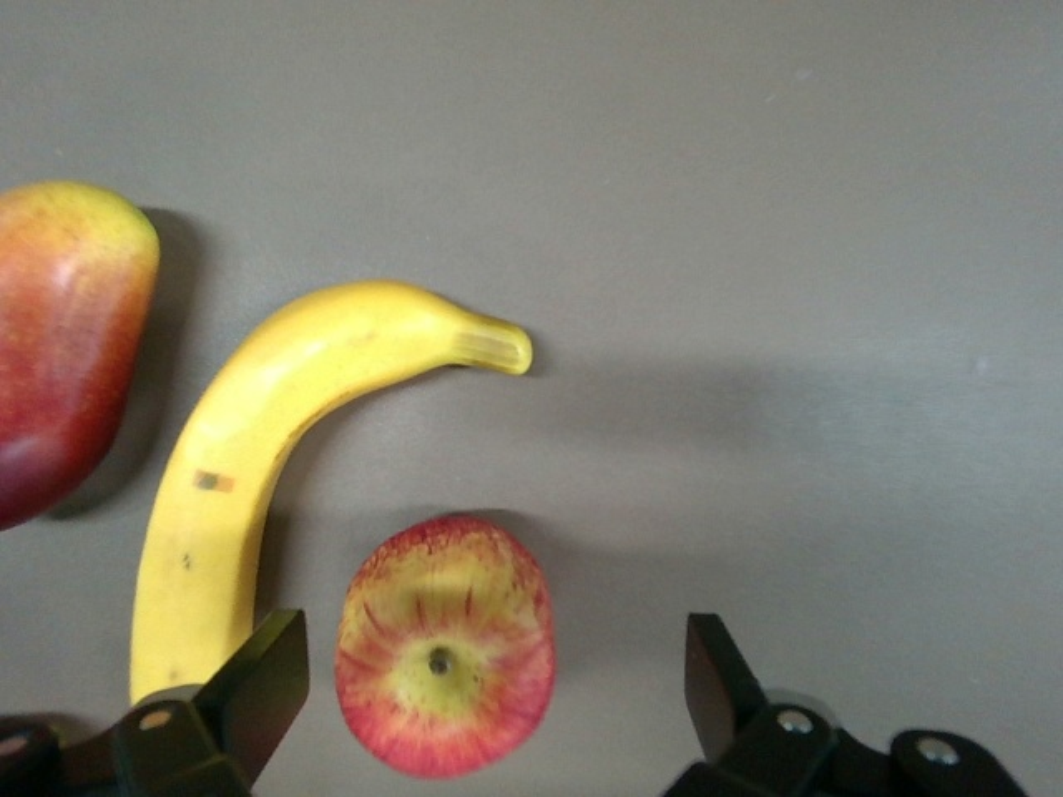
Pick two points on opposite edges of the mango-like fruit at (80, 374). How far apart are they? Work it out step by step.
Real size: about 9.5 cm
Edge pixels: (80, 183), (80, 482)
Size in the image = 482 - 183 = 299 px
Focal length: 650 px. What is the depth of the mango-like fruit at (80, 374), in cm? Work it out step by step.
Distance = focal length * real size / size in the image = 650 * 9.5 / 299 = 20.7 cm
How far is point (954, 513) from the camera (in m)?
0.24
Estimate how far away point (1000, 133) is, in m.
0.24
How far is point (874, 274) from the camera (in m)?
0.24
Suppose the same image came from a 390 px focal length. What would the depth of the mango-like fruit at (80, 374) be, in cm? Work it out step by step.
Distance = focal length * real size / size in the image = 390 * 9.5 / 299 = 12.4 cm
